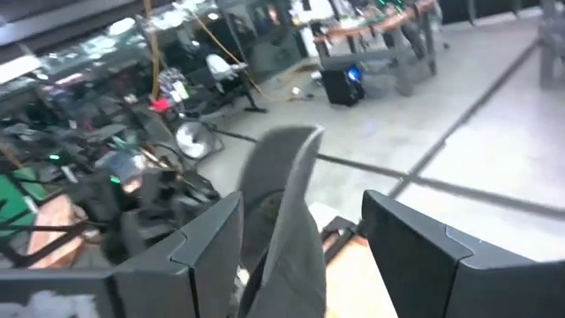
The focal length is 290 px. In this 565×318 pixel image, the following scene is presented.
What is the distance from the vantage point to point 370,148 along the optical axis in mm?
2621

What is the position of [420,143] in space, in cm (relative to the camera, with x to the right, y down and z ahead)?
(116.5, -11.8, 239.4)

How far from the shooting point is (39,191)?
6.807 ft

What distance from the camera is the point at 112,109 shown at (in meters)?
3.745

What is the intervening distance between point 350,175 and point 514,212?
1120mm

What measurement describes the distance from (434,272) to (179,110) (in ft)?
13.480

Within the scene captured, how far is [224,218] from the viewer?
0.082 metres

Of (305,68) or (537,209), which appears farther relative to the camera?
(305,68)

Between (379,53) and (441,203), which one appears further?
(379,53)

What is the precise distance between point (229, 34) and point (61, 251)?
13.365ft

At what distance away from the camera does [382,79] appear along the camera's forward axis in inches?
138.24

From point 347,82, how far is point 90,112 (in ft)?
10.661

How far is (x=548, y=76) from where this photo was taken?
7.730 feet

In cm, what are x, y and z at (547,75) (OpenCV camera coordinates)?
(220.4, -67.7, 235.4)

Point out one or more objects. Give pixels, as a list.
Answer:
- cap (287, 212)

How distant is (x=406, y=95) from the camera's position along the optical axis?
10.596ft

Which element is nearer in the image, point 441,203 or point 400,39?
point 441,203

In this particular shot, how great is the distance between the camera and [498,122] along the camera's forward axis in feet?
7.329
